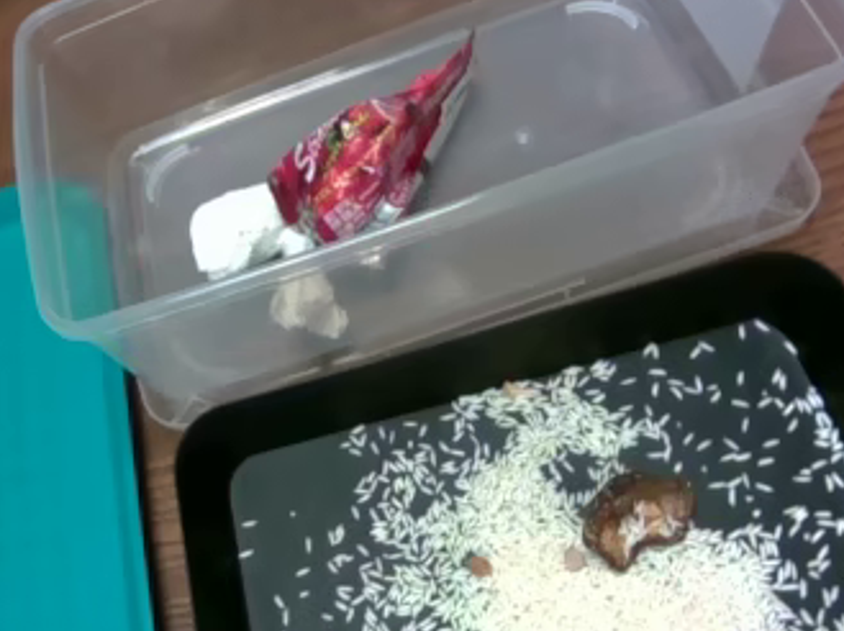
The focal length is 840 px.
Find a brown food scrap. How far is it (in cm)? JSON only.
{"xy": [642, 511], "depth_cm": 31.5}
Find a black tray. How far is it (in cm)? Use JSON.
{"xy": [773, 288], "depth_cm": 33.4}
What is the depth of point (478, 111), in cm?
42.6
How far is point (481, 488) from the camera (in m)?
0.351
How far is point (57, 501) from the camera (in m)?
0.400
